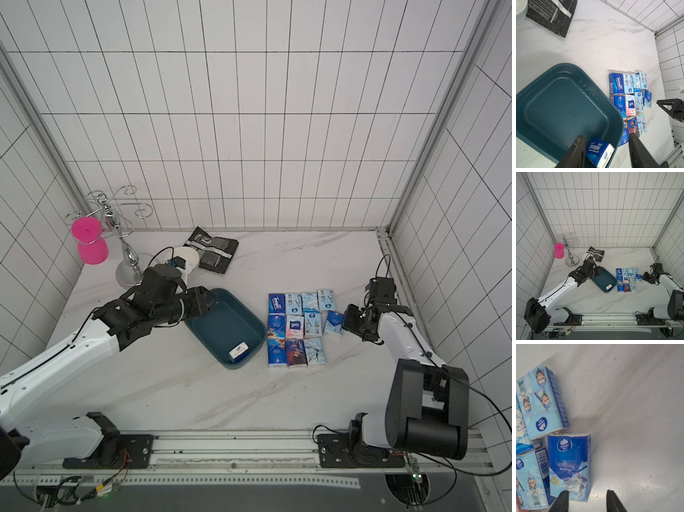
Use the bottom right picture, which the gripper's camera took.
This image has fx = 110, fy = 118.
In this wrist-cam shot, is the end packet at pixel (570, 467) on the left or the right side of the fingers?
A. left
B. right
A
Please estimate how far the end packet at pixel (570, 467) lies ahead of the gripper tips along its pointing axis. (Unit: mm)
24 mm
